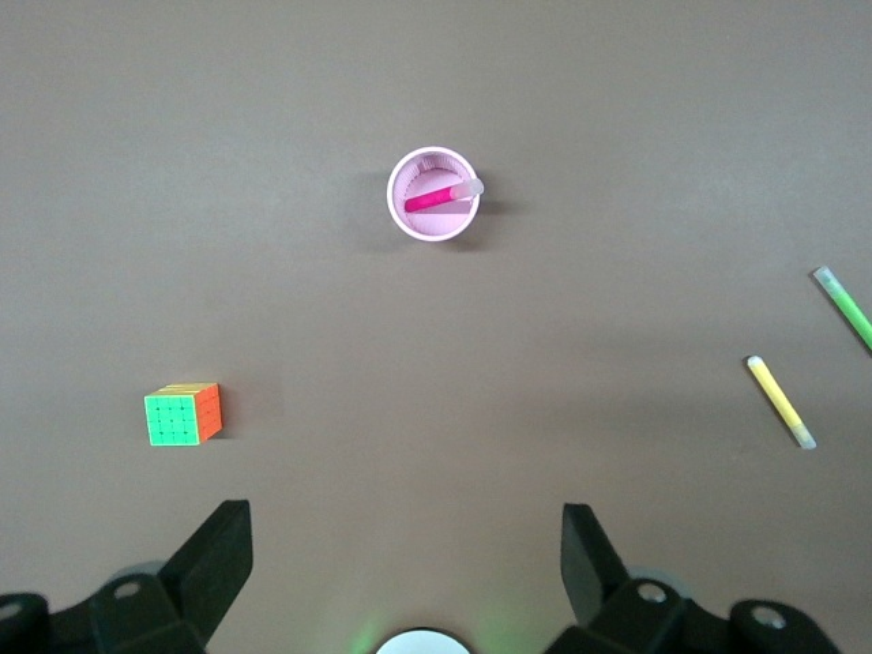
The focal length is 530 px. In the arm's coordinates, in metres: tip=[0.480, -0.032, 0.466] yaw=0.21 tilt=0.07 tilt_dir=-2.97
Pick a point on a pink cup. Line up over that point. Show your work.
Pink cup: at (399, 207)
Where the gripper would land: (459, 350)
Offset right in the image: about -0.057 m
Offset up in the image: about 0.160 m
Image right, in the arm's axes = (cos(yaw), sin(yaw)) = (cos(0.21), sin(0.21)) = (0.978, 0.208)
Image up, in the arm's axes = (-sin(yaw), cos(yaw)) = (-0.208, 0.978)
Move = offset right * image right + offset up * image up = -0.057 * (0.978, 0.208) + 0.160 * (-0.208, 0.978) = (-0.089, 0.145) m
Goal = tip + move = (0.480, -0.032) + (-0.089, 0.145) = (0.391, 0.113) m
Length of the move = sqrt((-0.089)^2 + 0.145^2) = 0.170 m
Lined up to begin with (within 0.02 m)? 0.170 >= 0.02, so no
